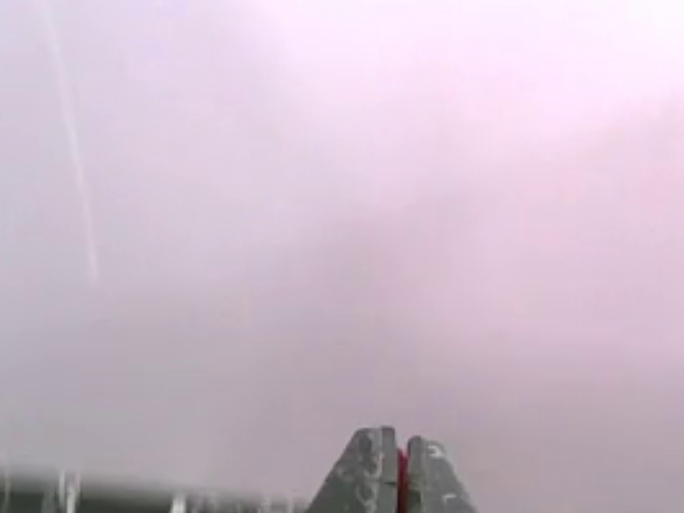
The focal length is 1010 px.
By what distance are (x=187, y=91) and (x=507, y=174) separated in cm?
19.9

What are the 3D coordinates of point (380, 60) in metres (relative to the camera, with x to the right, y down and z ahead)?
(0.023, -0.110, 0.580)

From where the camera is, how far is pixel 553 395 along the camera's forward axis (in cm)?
75.8

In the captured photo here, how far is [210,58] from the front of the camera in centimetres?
58.1

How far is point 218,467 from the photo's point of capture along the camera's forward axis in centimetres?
81.5

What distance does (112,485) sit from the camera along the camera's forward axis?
83.1cm

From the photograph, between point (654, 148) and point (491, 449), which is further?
point (491, 449)

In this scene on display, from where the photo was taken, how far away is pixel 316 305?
2.298ft

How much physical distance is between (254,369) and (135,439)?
12.5cm

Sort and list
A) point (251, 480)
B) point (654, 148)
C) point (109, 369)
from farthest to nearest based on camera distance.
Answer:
point (251, 480) > point (109, 369) > point (654, 148)

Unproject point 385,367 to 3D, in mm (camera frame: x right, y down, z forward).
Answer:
(33, 83, 740)

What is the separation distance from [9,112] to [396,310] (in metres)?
0.278

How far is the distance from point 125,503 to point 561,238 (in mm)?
420

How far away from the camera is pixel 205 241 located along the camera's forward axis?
0.665 m

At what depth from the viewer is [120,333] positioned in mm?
719

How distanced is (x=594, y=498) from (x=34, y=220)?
1.668 ft

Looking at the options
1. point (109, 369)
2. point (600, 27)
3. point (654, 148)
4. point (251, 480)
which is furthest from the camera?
point (251, 480)

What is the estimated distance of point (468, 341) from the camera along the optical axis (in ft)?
2.368

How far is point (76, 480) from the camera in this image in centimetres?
82.8

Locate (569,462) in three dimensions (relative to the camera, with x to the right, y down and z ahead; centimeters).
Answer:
(18.8, 17.1, 81.2)

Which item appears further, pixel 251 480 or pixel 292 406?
pixel 251 480

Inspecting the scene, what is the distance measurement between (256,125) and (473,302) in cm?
20.0
